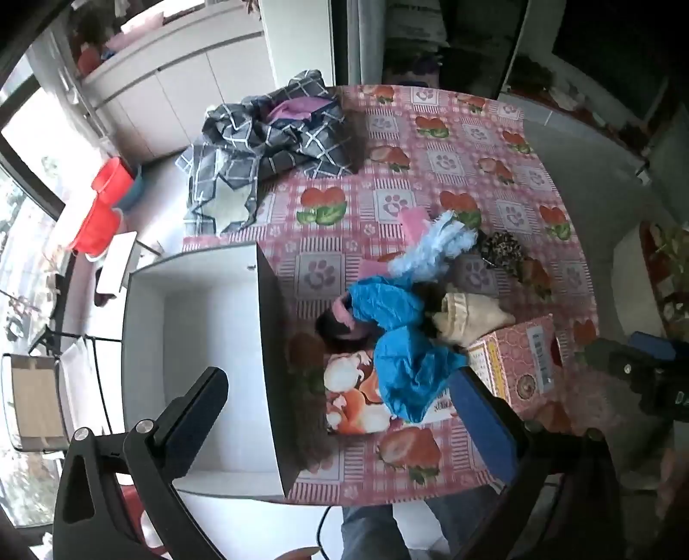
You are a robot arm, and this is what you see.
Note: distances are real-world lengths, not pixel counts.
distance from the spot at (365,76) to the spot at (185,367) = 103.5 centimetres
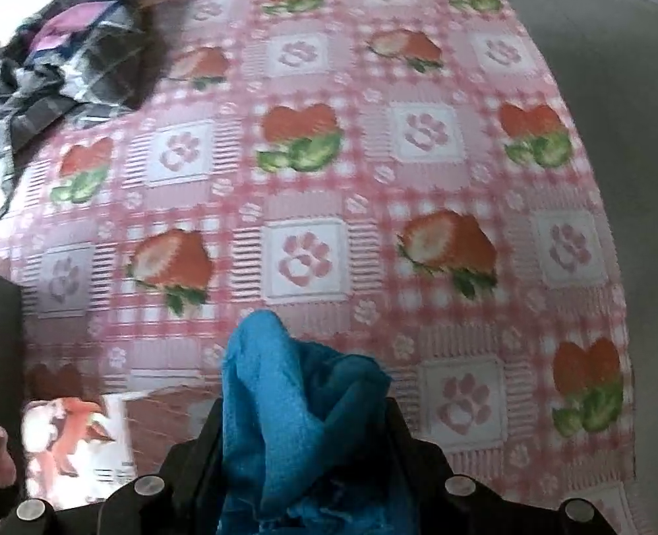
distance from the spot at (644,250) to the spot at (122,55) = 120.3 centimetres
